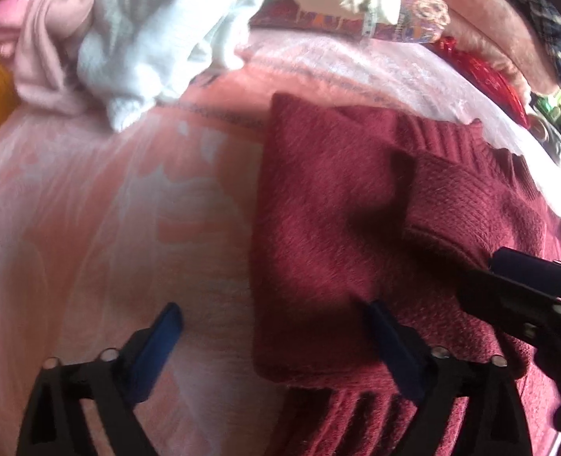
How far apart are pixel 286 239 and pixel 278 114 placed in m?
0.088

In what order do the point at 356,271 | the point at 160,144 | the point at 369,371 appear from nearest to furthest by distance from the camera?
1. the point at 369,371
2. the point at 356,271
3. the point at 160,144

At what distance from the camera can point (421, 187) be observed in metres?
0.121

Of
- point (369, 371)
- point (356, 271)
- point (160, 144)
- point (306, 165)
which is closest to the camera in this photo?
point (369, 371)

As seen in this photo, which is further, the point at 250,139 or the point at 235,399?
the point at 250,139

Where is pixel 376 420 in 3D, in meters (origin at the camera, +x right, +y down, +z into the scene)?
(0.048, 0.092, 0.082)

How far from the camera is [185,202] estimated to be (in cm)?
14.5

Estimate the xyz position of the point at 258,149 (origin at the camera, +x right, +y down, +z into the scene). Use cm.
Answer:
(-1.5, -5.6, 16.6)

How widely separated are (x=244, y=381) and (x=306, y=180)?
11.1 centimetres

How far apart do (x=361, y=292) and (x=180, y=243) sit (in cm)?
10.3

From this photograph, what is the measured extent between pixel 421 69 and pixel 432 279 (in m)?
0.371

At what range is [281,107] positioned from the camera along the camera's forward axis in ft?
0.497

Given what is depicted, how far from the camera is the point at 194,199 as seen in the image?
0.481ft

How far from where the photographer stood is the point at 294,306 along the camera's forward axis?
0.339ft

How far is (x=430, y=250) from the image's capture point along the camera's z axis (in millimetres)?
110

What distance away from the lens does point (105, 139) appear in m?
0.169

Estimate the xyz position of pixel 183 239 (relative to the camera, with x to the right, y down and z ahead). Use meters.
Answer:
(-0.057, 0.006, 0.134)

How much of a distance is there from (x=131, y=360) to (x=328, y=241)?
102 mm

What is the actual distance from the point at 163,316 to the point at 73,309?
81 mm

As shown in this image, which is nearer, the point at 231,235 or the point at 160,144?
the point at 231,235

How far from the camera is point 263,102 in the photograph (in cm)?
19.0

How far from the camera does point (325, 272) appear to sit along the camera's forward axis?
0.111m
